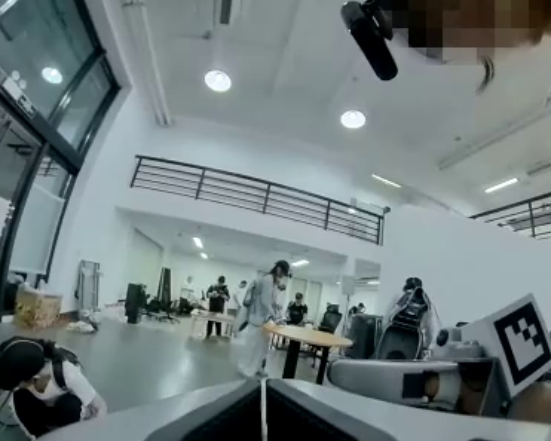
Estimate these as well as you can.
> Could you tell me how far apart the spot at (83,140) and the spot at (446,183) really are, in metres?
9.83
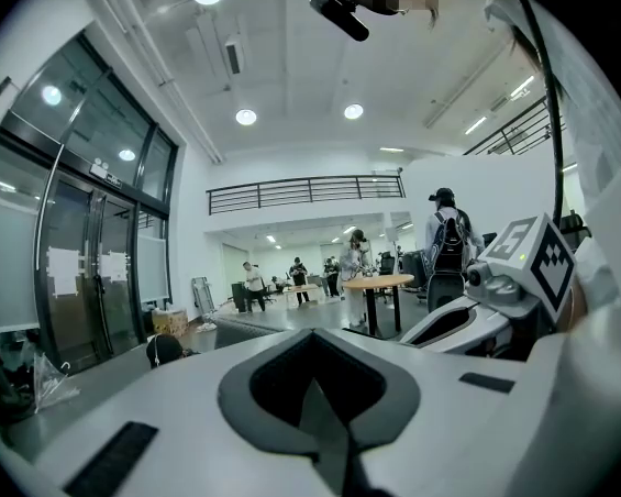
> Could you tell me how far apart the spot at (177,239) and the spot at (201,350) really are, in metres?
2.44
